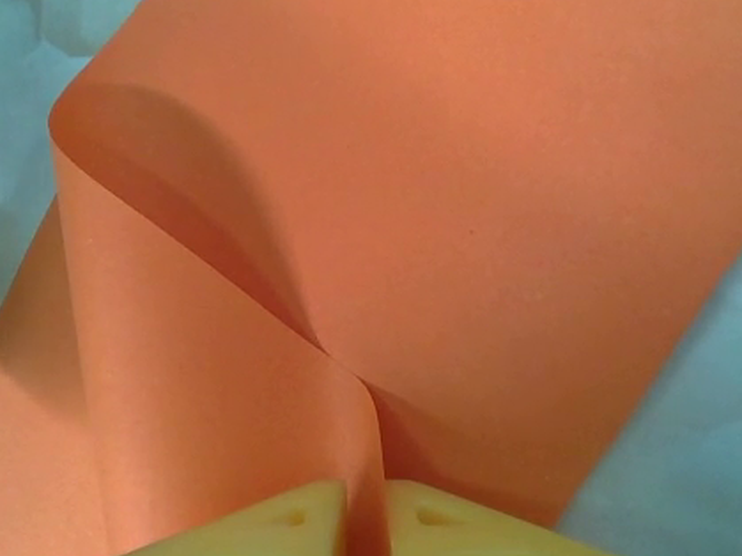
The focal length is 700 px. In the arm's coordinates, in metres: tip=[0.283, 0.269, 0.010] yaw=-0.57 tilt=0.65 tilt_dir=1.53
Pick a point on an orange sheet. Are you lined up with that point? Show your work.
Orange sheet: pixel (461, 91)
Spot straight below the gripper: (366, 513)
Gap right in the picture: about 0.014 m
Gap up in the picture: about 0.055 m
Picture right, in the arm's axes = (cos(yaw), sin(yaw)) = (cos(-0.57), sin(-0.57)) = (0.842, -0.540)
Picture up, in the arm's axes = (-sin(yaw), cos(yaw)) = (0.540, 0.842)
Move = gap right * picture right + gap up * picture up = 0.014 * (0.842, -0.540) + 0.055 * (0.540, 0.842) = (0.041, 0.039) m
Target = tip + move = (0.283, 0.269) + (0.041, 0.039) = (0.324, 0.308) m
Length of the move = sqrt(0.041^2 + 0.039^2) = 0.057 m
Lined up (within 0.02 m)? 0.057 >= 0.02, so no
